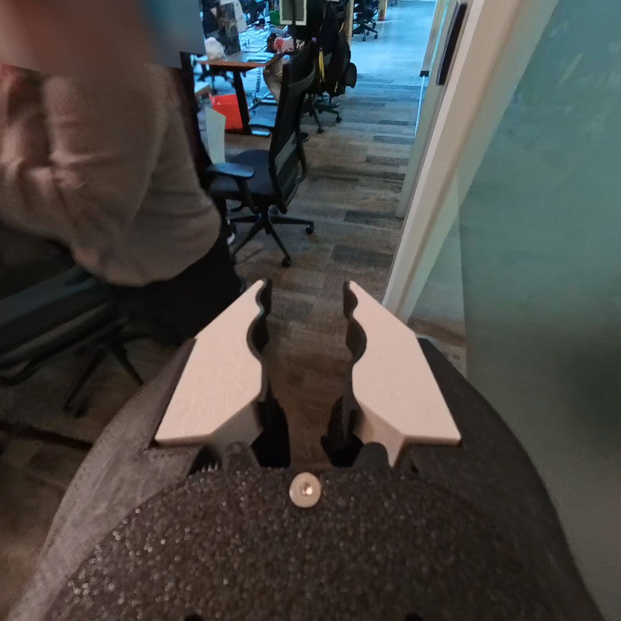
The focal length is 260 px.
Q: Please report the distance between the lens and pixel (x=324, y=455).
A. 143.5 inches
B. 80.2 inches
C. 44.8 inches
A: C. 44.8 inches
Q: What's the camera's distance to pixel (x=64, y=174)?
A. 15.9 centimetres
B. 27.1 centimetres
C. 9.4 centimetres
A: B. 27.1 centimetres
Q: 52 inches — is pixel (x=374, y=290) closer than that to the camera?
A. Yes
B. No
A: B. No
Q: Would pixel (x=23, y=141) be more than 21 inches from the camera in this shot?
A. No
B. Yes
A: A. No
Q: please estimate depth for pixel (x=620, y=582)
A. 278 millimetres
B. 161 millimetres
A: B. 161 millimetres
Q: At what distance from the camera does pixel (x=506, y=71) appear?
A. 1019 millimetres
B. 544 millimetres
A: B. 544 millimetres
